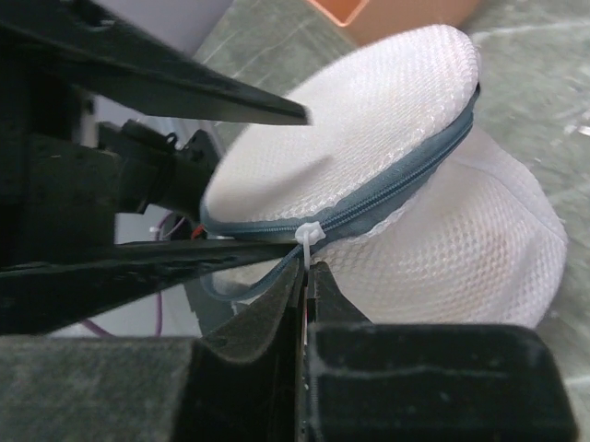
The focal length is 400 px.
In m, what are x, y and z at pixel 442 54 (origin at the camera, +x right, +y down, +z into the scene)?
(0.059, -0.066, 0.154)

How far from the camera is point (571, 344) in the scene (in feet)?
0.714

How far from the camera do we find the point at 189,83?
126 mm

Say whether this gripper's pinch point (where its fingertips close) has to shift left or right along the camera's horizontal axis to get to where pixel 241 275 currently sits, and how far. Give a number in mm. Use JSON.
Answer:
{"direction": "left", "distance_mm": 27}

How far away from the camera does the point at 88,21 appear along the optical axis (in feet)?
0.362

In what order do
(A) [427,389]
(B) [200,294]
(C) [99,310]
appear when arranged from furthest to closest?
(B) [200,294] → (C) [99,310] → (A) [427,389]

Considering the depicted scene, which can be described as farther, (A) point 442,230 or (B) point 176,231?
(B) point 176,231

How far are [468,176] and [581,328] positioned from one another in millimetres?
129

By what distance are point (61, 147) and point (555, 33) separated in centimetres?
31.3

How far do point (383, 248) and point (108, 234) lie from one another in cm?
9.3

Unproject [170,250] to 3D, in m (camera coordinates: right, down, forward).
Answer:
(-0.039, 0.009, 0.129)

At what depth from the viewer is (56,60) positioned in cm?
11.1

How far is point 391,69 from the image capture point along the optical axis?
0.164 meters

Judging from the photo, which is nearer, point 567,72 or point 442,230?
point 442,230

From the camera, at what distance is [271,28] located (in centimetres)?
51.1

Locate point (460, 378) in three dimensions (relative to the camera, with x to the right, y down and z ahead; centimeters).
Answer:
(1.3, 1.2, 3.0)

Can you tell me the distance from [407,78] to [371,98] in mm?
16

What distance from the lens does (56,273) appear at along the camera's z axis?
0.109m

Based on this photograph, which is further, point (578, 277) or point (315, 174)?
point (578, 277)

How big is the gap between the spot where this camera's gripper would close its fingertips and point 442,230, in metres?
0.054

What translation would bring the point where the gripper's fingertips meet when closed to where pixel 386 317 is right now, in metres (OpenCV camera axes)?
(0.029, 0.019, 0.002)

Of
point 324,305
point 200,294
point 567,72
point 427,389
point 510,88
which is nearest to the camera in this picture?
point 427,389

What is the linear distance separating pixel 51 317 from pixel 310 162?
0.098 m

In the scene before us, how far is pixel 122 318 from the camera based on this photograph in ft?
1.798

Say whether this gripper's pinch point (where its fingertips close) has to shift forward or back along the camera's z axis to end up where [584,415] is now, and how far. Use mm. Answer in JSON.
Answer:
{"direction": "forward", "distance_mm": 56}

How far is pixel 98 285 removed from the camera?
0.379 ft

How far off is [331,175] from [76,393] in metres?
0.122
